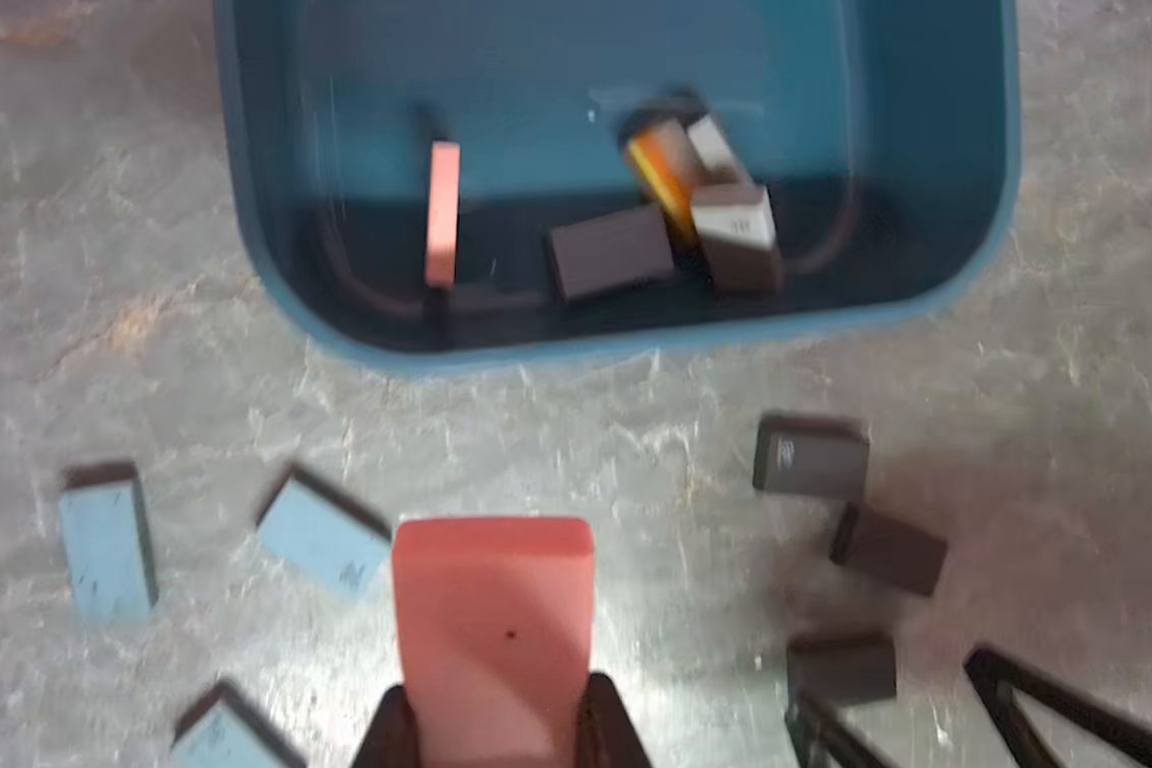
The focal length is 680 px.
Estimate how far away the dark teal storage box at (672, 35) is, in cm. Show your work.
Actual size: about 24.5 cm
Edges: (218, 74), (1014, 7)
Size in the image = sqrt((1014 - 218)^2 + (74 - 7)^2) = 799 px
Depth = focal length * actual size / size in the image = 680 * 24.5 / 799 = 20.9 cm
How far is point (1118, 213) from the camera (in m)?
0.30
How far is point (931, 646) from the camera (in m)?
0.30
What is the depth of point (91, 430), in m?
0.24
